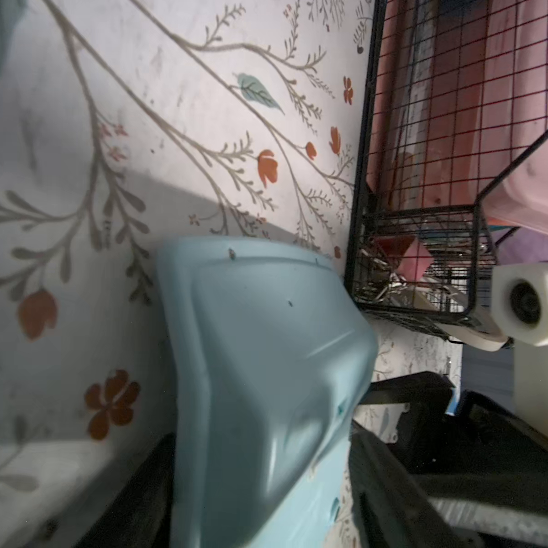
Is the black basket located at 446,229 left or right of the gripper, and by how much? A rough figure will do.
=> Right by 0.12 metres.
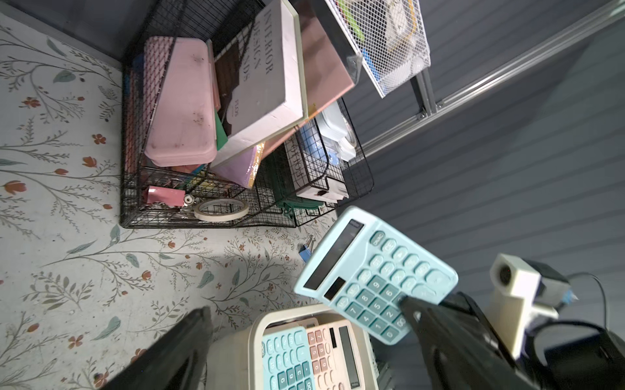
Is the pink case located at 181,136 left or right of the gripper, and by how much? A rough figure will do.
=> Left by 0.18 metres.
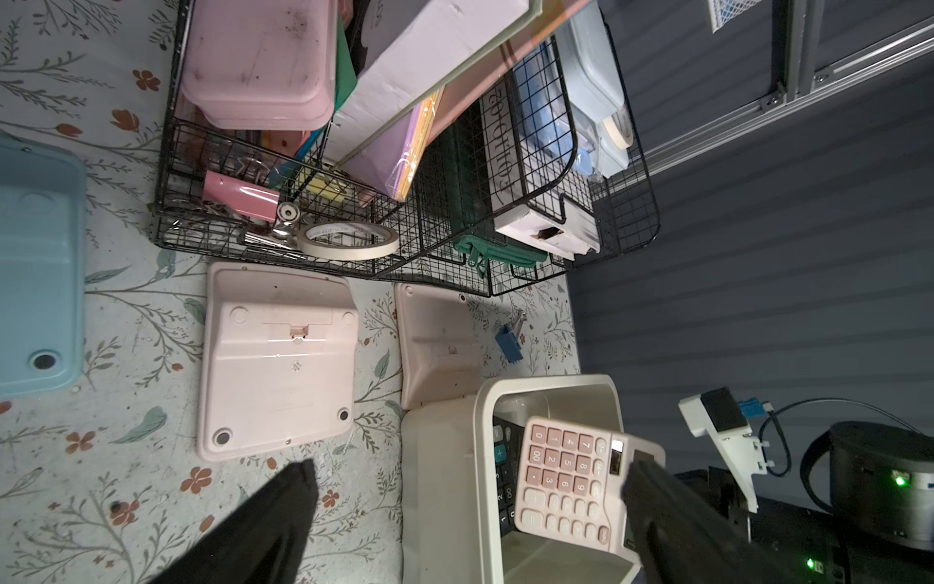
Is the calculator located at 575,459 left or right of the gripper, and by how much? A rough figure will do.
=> Right by 0.11 metres.
